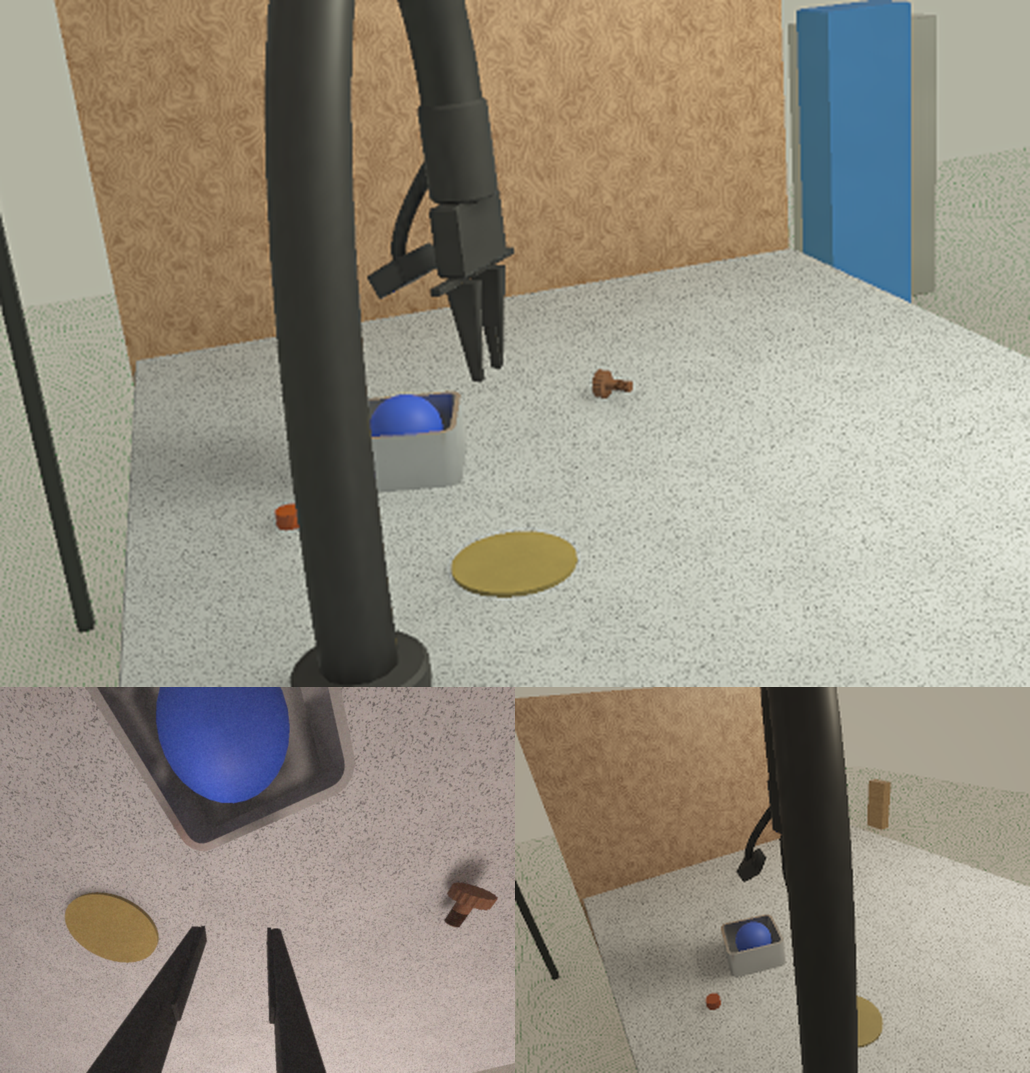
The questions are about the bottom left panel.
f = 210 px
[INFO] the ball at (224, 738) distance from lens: 3.3 inches
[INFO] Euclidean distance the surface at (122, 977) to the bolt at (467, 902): 14.7 inches
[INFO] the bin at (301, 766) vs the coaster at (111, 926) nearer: the bin
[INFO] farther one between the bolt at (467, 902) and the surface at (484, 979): the surface at (484, 979)
